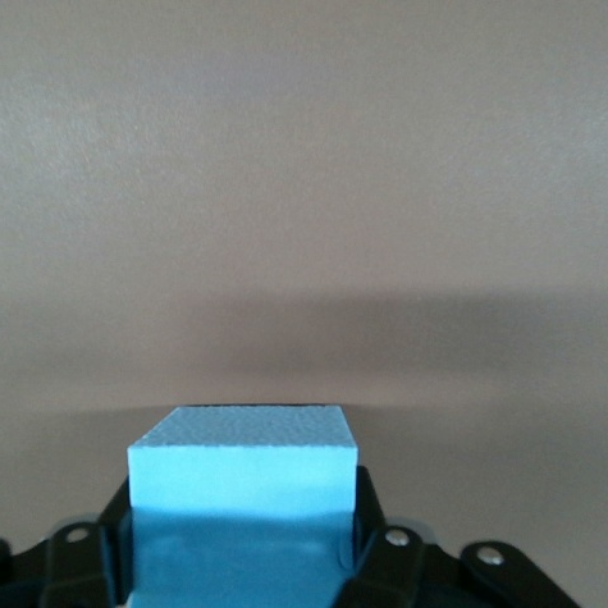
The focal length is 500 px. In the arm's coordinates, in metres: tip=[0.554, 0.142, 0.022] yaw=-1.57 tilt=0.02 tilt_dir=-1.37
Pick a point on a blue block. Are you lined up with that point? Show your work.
Blue block: at (243, 467)
Spot straight below the gripper: (254, 489)
Offset right in the image ≈ -0.001 m
Offset up in the image ≈ 0.022 m
Image right, in the arm's axes = (cos(yaw), sin(yaw)) = (cos(-1.57), sin(-1.57)) = (0.001, -1.000)
Image up, in the arm's axes = (-sin(yaw), cos(yaw)) = (1.000, 0.001)
Move = offset right * image right + offset up * image up = -0.001 * (0.001, -1.000) + 0.022 * (1.000, 0.001) = (0.022, 0.001) m
New position = tip + move = (0.554, 0.142) + (0.022, 0.001) = (0.576, 0.143) m
Length of the move = sqrt(0.022^2 + 0.001^2) = 0.022 m
Lined up (within 0.02 m)? 0.022 >= 0.02, so no
